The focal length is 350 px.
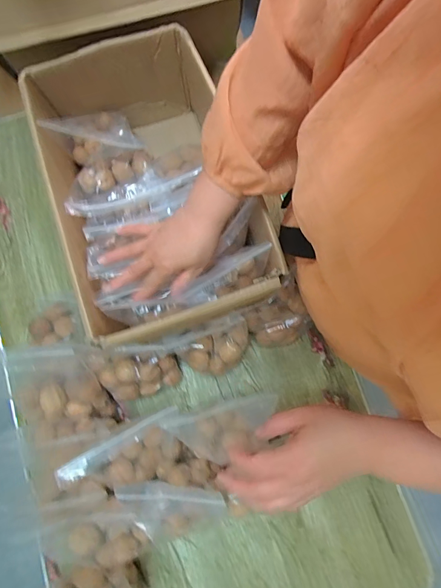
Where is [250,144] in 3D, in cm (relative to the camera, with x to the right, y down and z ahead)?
(3.2, -15.8, 35.0)

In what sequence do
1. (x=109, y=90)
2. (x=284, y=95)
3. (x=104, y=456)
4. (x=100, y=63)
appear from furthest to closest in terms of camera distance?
(x=109, y=90) → (x=100, y=63) → (x=104, y=456) → (x=284, y=95)

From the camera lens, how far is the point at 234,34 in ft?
2.027

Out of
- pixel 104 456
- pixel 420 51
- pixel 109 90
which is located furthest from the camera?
pixel 109 90

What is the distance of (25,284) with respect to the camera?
0.605m

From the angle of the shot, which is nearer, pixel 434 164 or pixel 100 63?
pixel 434 164

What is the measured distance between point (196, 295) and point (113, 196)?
0.631 feet

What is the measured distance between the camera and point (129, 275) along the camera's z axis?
445mm

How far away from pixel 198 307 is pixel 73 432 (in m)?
0.259

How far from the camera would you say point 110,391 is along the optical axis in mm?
532

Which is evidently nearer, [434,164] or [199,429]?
[434,164]

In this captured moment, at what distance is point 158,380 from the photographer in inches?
21.07

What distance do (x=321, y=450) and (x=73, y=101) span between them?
0.601 m

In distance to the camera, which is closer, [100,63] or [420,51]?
[420,51]

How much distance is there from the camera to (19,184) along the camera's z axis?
0.626 m

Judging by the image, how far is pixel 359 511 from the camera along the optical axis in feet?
1.813

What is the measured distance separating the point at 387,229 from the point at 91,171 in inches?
17.62

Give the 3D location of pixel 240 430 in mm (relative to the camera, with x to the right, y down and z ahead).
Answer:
(29, 191, 510)

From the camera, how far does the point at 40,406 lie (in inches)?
20.51

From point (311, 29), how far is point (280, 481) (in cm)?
39.8

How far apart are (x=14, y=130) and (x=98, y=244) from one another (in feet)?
1.246

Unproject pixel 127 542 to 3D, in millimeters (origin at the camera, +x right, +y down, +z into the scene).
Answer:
(-124, 331, 503)

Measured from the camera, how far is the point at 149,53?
0.501 meters
